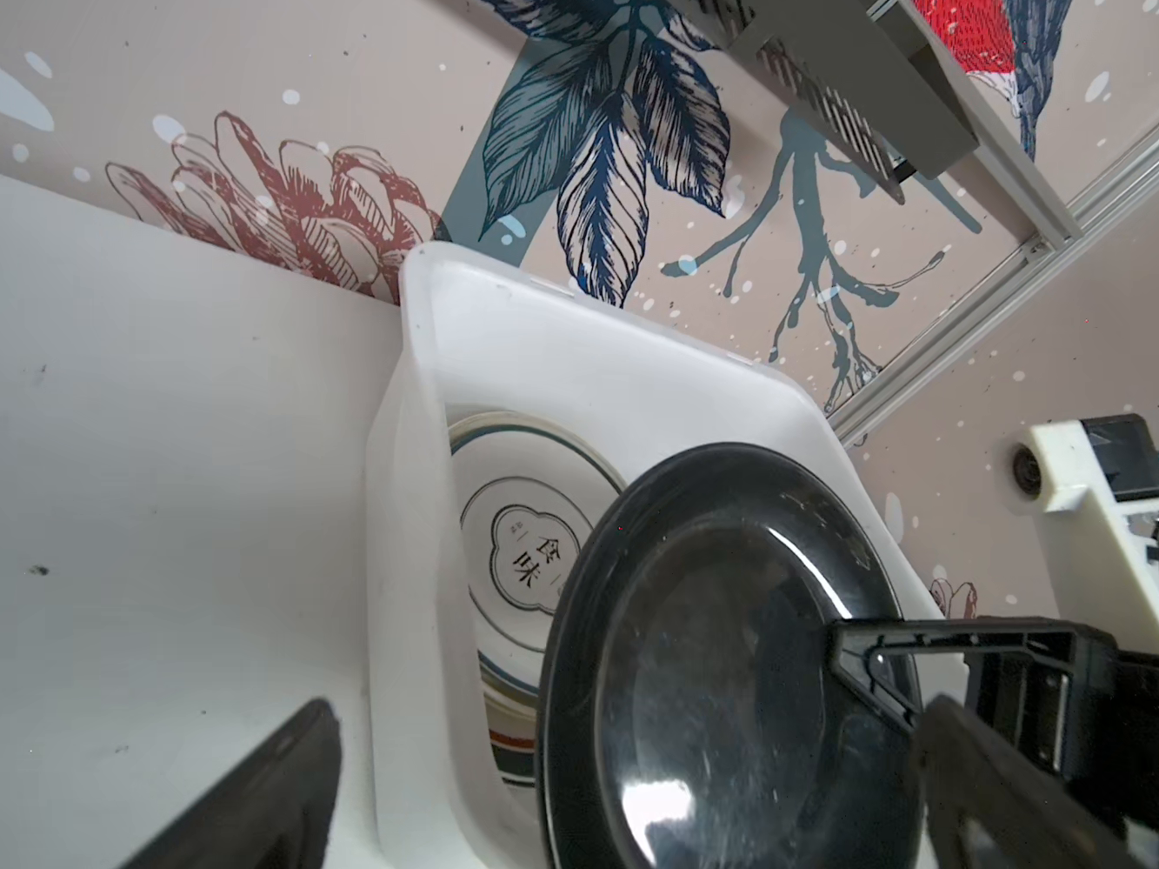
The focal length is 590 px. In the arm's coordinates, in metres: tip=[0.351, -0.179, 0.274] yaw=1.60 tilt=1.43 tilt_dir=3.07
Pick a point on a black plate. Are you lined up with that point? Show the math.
Black plate: pixel (725, 785)
Where the gripper would land, going straight down: below the picture
Offset right in the picture ≈ 0.085 m
Offset up in the picture ≈ 0.032 m
Picture right, in the arm's axes = (cos(yaw), sin(yaw)) = (cos(1.60), sin(1.60)) = (-0.029, 1.000)
Picture up, in the arm's axes = (-sin(yaw), cos(yaw)) = (-1.000, -0.029)
Move = offset right × picture right + offset up × picture up = 0.085 × (-0.029, 1.000) + 0.032 × (-1.000, -0.029) = (-0.034, 0.084) m
Goal = tip + move = (0.351, -0.179) + (-0.034, 0.084) = (0.317, -0.095) m
Length of the move = √((-0.034)² + 0.084²) = 0.091 m
Lined up (within 0.02 m)? 0.091 ≥ 0.02, so no
